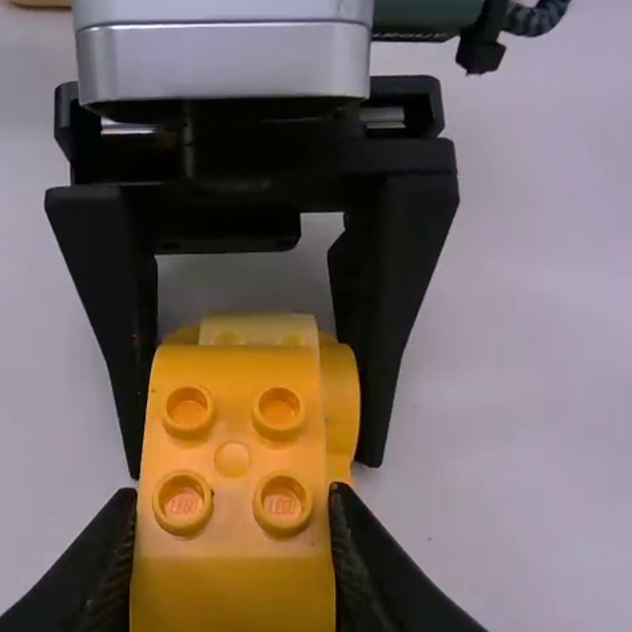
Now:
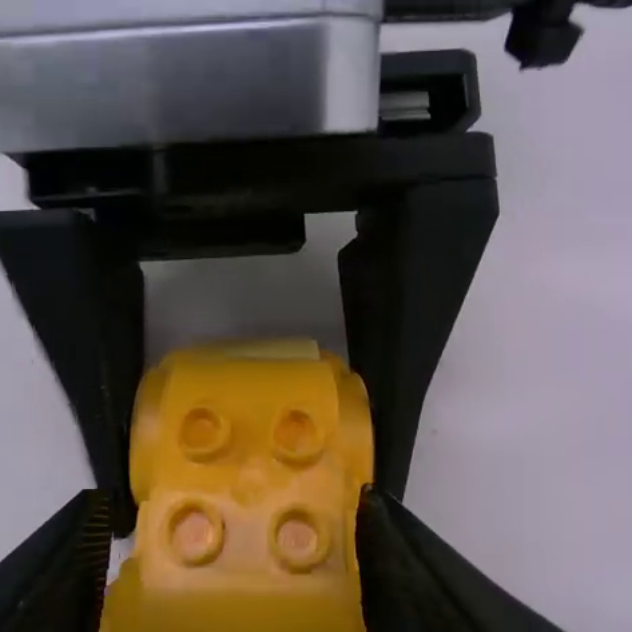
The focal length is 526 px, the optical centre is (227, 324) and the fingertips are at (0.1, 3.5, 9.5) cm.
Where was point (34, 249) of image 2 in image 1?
[85, 222]
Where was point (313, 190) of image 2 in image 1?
[311, 182]
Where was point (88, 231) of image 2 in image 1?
[132, 206]
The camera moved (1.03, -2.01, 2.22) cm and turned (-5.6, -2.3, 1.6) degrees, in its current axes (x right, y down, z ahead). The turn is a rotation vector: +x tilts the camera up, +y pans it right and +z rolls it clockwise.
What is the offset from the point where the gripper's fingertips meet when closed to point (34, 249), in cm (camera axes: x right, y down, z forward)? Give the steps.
Match in image 1: (85, 222)
Lens distortion: small
With the camera's turn undone = (85, 222) rotated by (5.6, 2.3, -1.6) degrees = (101, 173)
Disparity in y = 173 − 249 = -76 px
Pixels from centre = 173 − 324 = -151 px
Depth = (focal length × move down − pixels from centre × move ahead) / disparity = (526 × (-2.01) − (-151) × 2.22) / (-76) = (-1057.26 − (-335.22)) / (-76) = -722.04 / (-76) = 9.5 cm
Right of the camera = (x − centre x) × depth / focal length = (34 − 227) × 9.5 / 526 = -3.5 cm
Down from the camera = (y − centre y) × depth / focal length = (249 − 324) × 9.5 / 526 = -1.4 cm
From the fingertips = (right, down, depth) − fingertips = (-3.5, -1.4, 9.5) − (0.1, 3.5, 9.5) = (-3.6, -4.9, 0.0) cm
Between the fingers? no
